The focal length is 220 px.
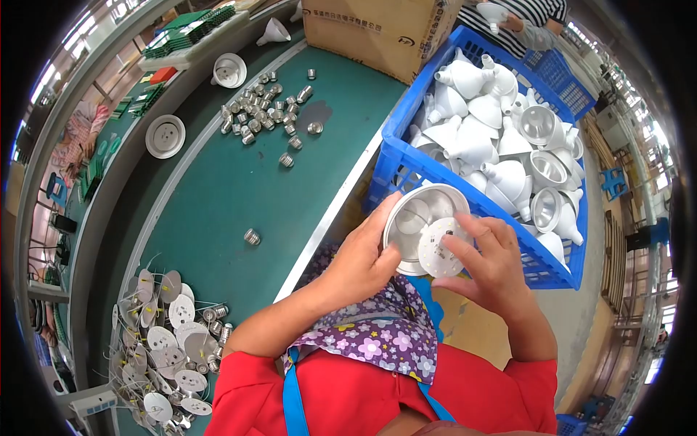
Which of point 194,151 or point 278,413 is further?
point 194,151

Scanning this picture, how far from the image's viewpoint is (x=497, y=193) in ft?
1.492

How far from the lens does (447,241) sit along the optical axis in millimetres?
233

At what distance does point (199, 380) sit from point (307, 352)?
0.995 feet

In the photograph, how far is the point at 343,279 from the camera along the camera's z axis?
0.707ft

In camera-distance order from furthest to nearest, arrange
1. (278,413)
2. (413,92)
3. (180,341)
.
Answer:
(413,92), (180,341), (278,413)

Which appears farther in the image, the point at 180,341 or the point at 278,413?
the point at 180,341

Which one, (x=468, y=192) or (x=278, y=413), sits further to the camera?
(x=468, y=192)

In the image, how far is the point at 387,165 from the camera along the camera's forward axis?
0.475 meters

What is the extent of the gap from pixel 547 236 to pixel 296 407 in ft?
2.128

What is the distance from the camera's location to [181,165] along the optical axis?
421 millimetres

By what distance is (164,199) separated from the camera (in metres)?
0.405

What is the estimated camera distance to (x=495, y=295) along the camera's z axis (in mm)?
194

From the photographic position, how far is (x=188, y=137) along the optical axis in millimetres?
441

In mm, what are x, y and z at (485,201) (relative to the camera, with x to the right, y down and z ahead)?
(247, -48, 345)

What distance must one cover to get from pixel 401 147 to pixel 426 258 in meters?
0.192

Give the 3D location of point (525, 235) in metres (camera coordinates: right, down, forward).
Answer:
(0.356, 0.014, 0.343)

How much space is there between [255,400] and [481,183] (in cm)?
65.6

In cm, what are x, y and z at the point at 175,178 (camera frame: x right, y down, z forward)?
(-42.1, -12.1, 41.6)

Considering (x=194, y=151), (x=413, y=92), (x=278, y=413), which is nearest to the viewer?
(x=278, y=413)

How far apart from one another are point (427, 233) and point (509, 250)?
0.100 meters

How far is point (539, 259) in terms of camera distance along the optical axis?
1.174ft

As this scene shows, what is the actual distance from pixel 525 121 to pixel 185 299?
92.2cm
